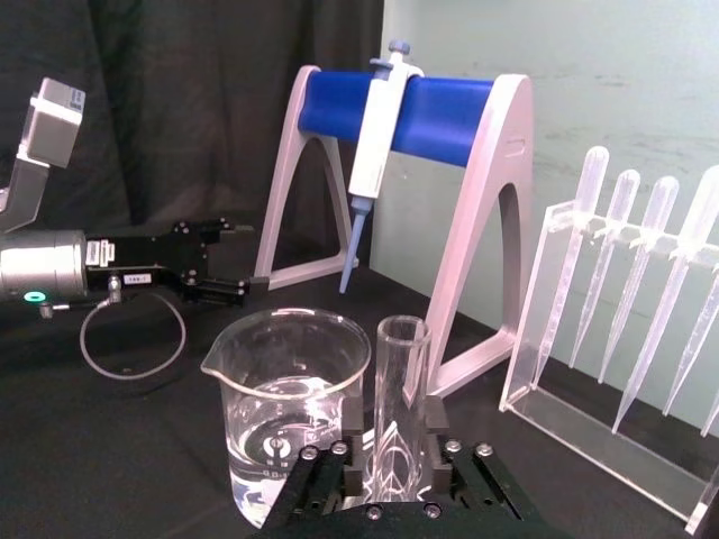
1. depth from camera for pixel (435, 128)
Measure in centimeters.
37.8 centimeters
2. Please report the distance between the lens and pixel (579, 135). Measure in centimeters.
67.6 centimeters
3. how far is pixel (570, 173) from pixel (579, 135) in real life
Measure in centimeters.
5.9 centimeters
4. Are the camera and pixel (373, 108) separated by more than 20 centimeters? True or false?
True
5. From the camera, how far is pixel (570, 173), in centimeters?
70.1 centimeters
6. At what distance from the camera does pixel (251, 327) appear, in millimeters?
290 millimeters
